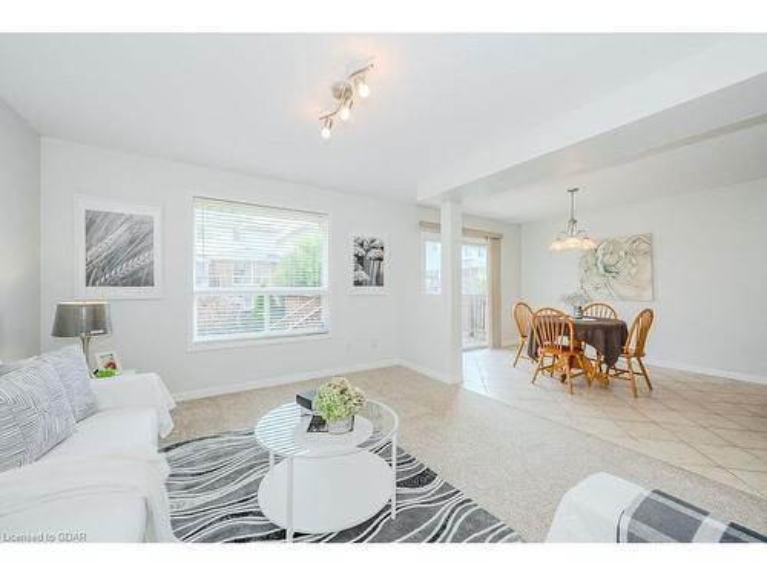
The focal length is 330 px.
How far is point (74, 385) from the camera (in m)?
1.647
